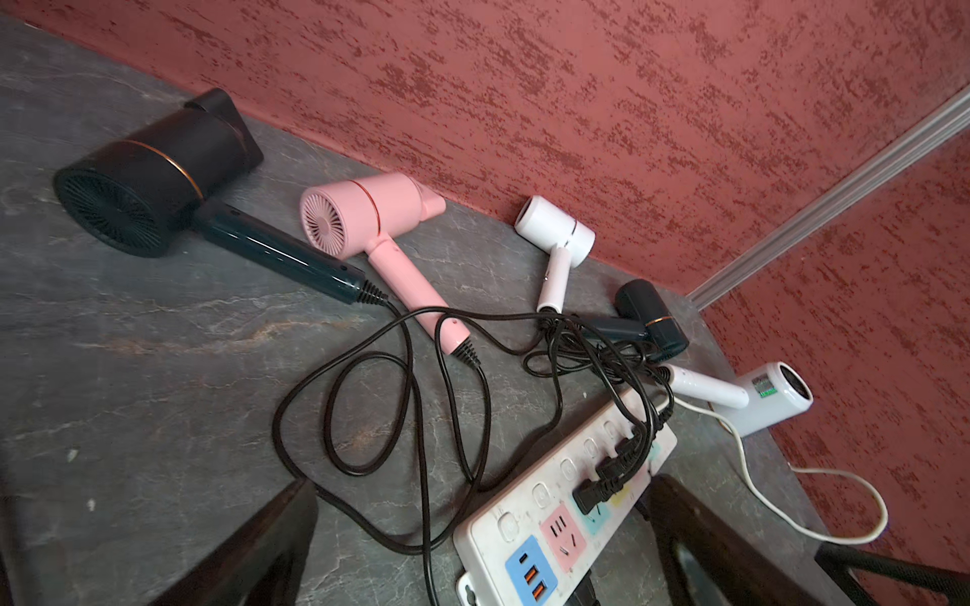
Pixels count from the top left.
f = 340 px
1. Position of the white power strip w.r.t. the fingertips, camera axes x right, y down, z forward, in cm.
(3.6, 12.0, 15.7)
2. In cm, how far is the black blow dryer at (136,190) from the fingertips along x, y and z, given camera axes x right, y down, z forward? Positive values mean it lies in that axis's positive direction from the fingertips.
(-22.8, -11.9, 13.0)
